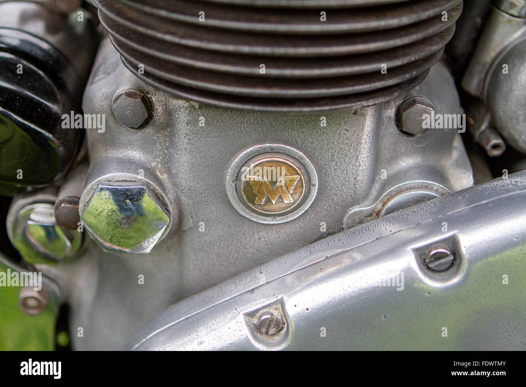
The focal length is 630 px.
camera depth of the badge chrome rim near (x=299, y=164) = 240 mm
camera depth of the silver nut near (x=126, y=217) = 236 mm
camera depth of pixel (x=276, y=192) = 238 mm
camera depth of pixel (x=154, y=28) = 199 mm
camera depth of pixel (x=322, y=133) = 238 mm
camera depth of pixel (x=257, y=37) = 194 mm
